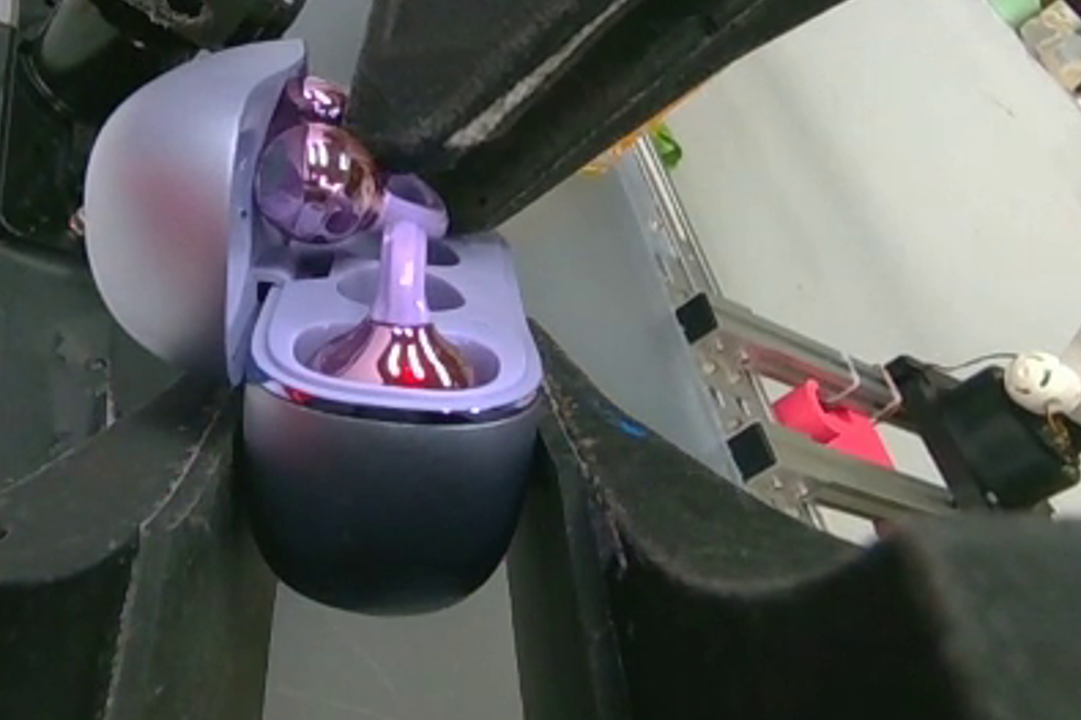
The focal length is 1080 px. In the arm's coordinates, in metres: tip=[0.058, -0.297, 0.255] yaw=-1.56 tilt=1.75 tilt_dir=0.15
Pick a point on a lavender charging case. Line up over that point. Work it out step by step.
Lavender charging case: at (384, 491)
Going straight down, the gripper lands at: (392, 331)
Error right in the image ≈ -0.019 m
Error up in the image ≈ -0.051 m
Image right, in the arm's axes = (cos(yaw), sin(yaw)) = (cos(-1.56), sin(-1.56)) = (0.011, -1.000)
Image up, in the arm's axes = (-sin(yaw), cos(yaw)) = (1.000, 0.011)
Move = error right * image right + error up * image up = -0.019 * (0.011, -1.000) + (-0.051) * (1.000, 0.011) = (-0.051, 0.018) m
New position = tip + move = (0.058, -0.297) + (-0.051, 0.018) = (0.007, -0.279) m
Distance to move = sqrt((-0.051)^2 + 0.018^2) = 0.054 m
Already lined up (within 0.02 m)? 0.054 >= 0.02, so no
